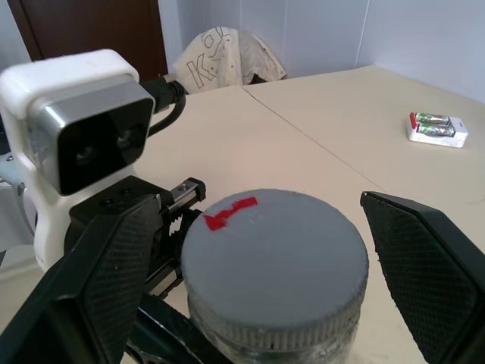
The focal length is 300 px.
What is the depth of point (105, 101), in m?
0.102
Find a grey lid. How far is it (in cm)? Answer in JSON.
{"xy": [276, 278], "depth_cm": 6.9}
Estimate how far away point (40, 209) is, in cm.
12.6
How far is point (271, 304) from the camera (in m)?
0.065
